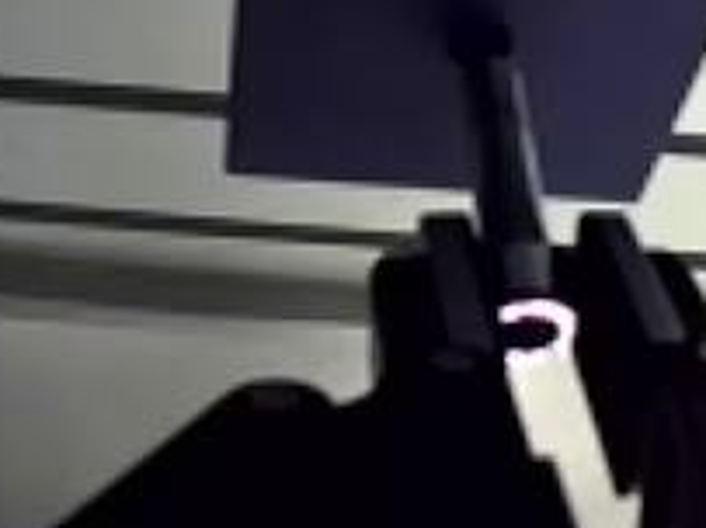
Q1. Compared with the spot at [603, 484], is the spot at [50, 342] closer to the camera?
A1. Yep.

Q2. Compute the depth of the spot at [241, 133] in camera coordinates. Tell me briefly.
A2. Roughly 219 millimeters.

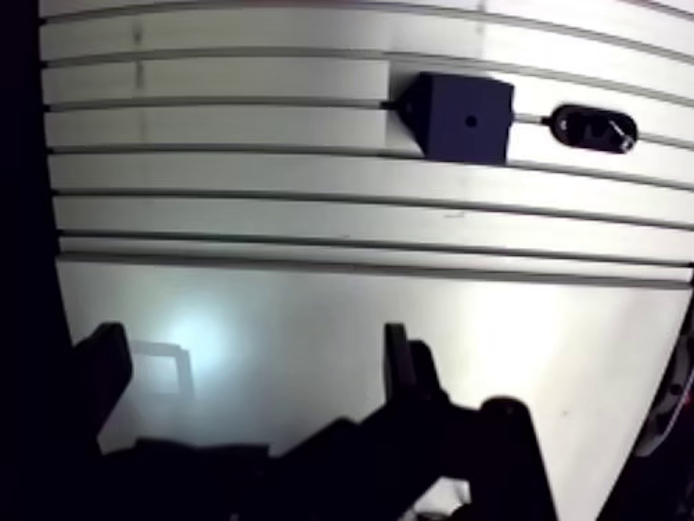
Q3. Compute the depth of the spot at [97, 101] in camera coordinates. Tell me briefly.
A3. Roughly 512 millimeters.

